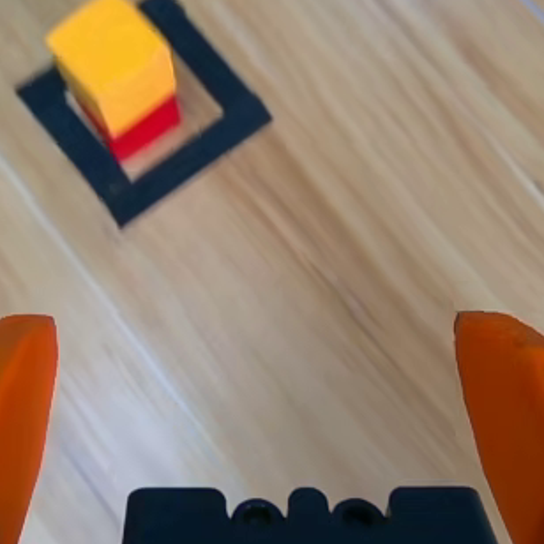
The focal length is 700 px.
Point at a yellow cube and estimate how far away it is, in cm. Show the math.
Pixel: (110, 53)
Opposite edges: (77, 10), (152, 111)
Apparent span = √((152 - 77)² + (111 - 10)²) = 126 px
True span ≈ 5.5 cm
Distance = focal length · true span / apparent span = 700 · 5.5 / 126 = 30.6 cm
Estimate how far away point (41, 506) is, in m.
0.344
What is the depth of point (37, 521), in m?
0.343
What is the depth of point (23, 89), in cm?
38.0
